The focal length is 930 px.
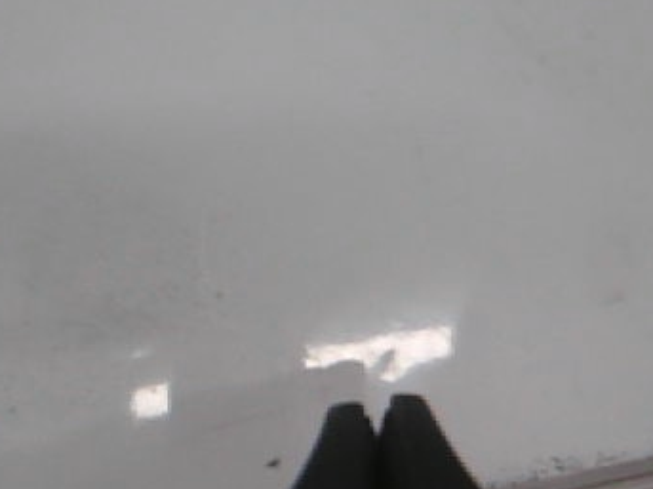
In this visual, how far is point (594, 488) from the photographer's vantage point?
0.154 m

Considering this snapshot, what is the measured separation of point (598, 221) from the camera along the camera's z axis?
16.3cm

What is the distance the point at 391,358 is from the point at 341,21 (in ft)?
0.193

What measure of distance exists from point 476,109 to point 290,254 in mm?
41

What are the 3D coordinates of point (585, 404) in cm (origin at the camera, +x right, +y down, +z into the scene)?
(4.5, 2.8, 16.0)

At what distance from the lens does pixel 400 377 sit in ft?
0.521

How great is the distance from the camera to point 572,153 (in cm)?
16.3

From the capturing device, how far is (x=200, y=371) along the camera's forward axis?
0.158 metres

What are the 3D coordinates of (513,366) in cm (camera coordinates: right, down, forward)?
(3.2, 2.1, 16.1)

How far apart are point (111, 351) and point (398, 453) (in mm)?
74

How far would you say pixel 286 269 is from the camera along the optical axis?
15.9cm

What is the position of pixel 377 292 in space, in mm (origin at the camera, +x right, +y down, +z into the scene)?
(9, 8, 160)

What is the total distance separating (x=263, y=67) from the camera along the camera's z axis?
16.0 cm

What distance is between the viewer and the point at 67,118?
157 millimetres

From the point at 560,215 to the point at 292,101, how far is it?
0.051 meters

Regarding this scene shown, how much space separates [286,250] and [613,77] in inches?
2.60

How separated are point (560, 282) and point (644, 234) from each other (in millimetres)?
18

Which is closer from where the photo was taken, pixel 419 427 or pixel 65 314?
pixel 419 427

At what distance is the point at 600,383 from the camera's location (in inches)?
6.34

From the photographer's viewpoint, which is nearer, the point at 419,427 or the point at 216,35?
the point at 419,427
